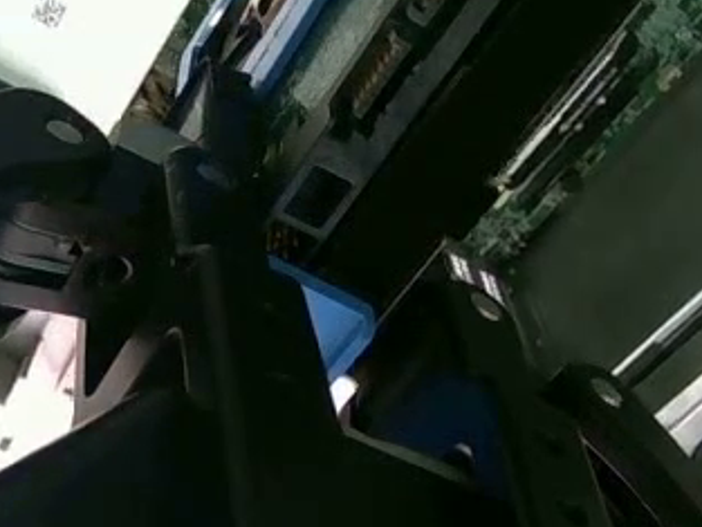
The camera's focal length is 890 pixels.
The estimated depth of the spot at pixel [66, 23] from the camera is 30 centimeters.
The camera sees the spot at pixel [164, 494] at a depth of 7 centimeters.
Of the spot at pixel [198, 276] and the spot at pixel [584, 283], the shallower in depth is the spot at pixel [198, 276].
